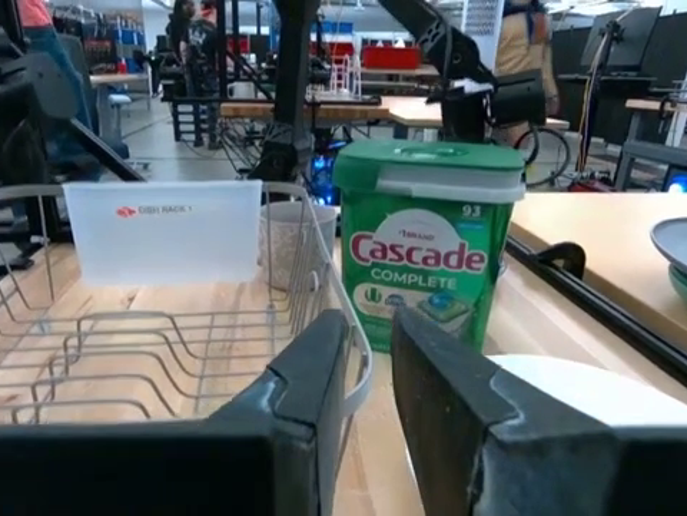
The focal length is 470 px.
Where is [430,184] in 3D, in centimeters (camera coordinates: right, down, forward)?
(7.2, -6.2, 39.6)

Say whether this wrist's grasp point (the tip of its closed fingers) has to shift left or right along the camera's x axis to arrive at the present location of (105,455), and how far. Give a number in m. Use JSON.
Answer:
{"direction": "left", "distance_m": 0.024}

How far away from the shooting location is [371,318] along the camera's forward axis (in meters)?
0.47

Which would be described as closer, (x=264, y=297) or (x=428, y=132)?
(x=264, y=297)

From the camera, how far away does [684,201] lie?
3.810 feet

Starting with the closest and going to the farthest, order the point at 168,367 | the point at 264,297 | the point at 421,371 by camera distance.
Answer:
the point at 421,371 < the point at 168,367 < the point at 264,297

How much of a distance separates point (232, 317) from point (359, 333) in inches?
12.84

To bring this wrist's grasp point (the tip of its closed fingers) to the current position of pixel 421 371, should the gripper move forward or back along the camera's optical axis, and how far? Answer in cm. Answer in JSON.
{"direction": "back", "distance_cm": 2.3}

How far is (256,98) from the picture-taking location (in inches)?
105.49

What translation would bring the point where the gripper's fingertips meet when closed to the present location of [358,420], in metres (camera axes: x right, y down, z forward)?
(0.006, 0.111, 0.263)

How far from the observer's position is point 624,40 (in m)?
4.65

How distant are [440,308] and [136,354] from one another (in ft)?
0.97

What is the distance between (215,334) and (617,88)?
5.26m

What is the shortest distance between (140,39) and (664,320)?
517.2 cm

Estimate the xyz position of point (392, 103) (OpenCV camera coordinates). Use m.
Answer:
(0.294, -0.930, 2.828)

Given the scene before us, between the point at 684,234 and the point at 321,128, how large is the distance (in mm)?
2193

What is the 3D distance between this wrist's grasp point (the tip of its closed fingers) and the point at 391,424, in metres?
0.29

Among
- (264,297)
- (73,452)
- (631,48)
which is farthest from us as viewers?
(631,48)

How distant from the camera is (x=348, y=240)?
44.1cm

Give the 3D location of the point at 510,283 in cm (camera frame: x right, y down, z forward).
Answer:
(22.9, 3.5, 65.0)

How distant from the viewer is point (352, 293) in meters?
0.46

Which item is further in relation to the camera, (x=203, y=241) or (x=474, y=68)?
(x=474, y=68)

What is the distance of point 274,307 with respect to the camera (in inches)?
21.32

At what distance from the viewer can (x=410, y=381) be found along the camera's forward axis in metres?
0.09

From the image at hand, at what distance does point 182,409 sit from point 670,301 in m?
0.62

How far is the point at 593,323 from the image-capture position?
1.809ft

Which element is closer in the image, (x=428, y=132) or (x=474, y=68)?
(x=474, y=68)
